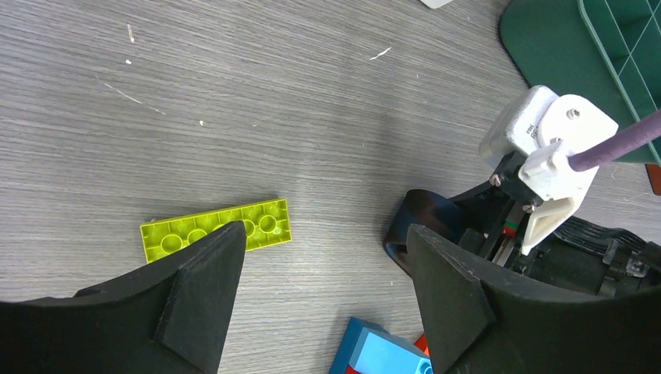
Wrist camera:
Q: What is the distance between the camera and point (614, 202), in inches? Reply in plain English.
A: Measured from the camera, point (614, 202) is 18 inches away.
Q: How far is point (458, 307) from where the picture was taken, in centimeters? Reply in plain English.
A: Along the camera's viewing axis, point (458, 307) is 9 centimeters out.
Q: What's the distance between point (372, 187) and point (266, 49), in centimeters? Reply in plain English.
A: The 3D distance between point (372, 187) and point (266, 49) comes to 14 centimeters.
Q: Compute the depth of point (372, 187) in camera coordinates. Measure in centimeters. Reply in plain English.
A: Relative to the camera, point (372, 187) sits at a depth of 29 centimeters.
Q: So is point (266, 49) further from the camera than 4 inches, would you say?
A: Yes.
